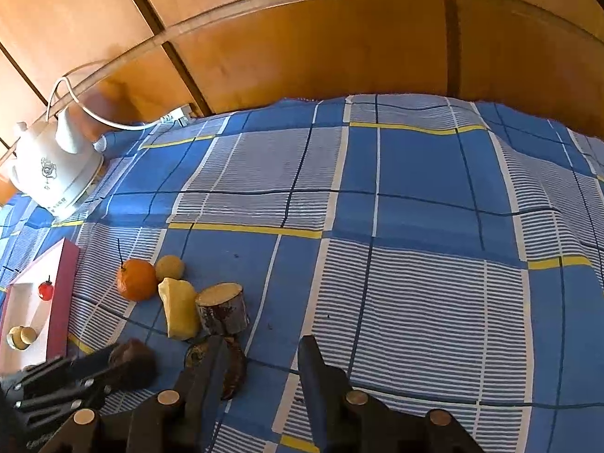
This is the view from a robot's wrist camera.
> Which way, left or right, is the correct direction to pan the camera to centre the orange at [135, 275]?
Left.
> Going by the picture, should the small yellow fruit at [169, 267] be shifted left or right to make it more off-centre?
Left.
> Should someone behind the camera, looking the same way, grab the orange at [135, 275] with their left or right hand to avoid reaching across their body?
Left.
